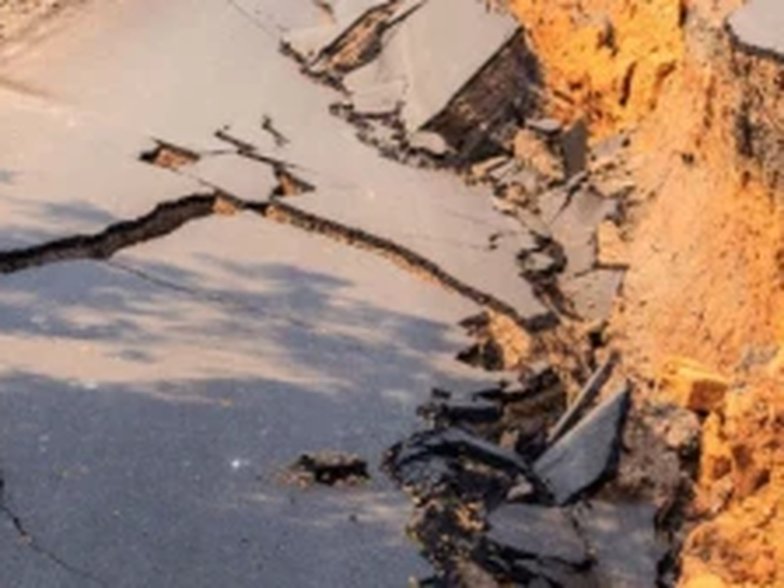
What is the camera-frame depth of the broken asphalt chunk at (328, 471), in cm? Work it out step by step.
Edge pixels: (288, 468), (369, 468)
Physical size across the view: about 31.4 cm
Size in the image = 369 - 288 = 81 px
Focal length: about 1550 px
Depth = focal length * physical size / size in the image = 1550 * 31.4 / 81 = 600.9 cm
